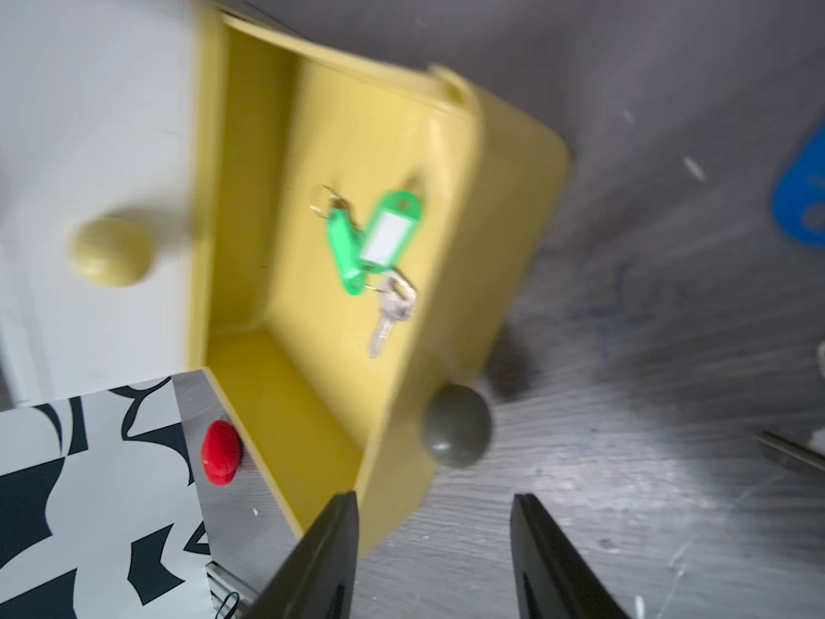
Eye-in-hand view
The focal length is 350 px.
Query: The silver key on the left side of the tool?
Result: Yes.
Query: Give me the in-plane correction for aiming the gripper at the green tag near (397, 213). I need it in cm. Round it. Number only. Use signs: + is right and up.
Result: [-2, 6]
Query: How much lateral travel brings the tool tip in line with the yellow drawer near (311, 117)? I need it in cm. Round it. Number only. Count right as positive.
Result: -8
Query: Is the gripper going to be short of the silver key even after moving 20 centimeters in the direction it points?
Result: No.
Query: In this picture, how far from the camera is the green tag near (397, 213)? I need it in cm. Round it. Number only.
Result: 15
Query: Robot, how far up or down in your own frame do you need to shift to line up with the yellow drawer? I need it in cm. Round it. Number only. Use signs: + is up.
Result: 9
